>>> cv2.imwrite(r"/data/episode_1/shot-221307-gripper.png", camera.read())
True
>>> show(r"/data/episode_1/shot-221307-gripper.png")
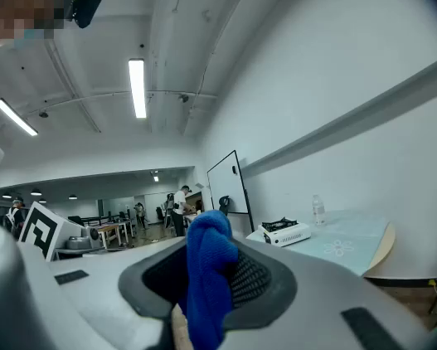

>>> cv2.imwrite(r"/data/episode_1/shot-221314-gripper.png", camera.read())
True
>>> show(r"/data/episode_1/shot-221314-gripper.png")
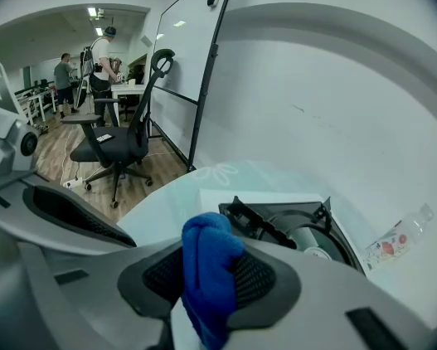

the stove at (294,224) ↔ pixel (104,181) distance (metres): 1.5
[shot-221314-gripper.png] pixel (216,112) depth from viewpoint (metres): 1.0
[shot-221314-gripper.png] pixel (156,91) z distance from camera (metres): 1.8
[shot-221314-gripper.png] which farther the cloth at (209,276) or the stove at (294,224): stove
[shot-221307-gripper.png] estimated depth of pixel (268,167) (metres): 1.6
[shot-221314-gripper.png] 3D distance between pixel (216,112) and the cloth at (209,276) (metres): 1.1
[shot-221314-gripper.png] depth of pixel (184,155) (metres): 1.5
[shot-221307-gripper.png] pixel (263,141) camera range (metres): 1.5
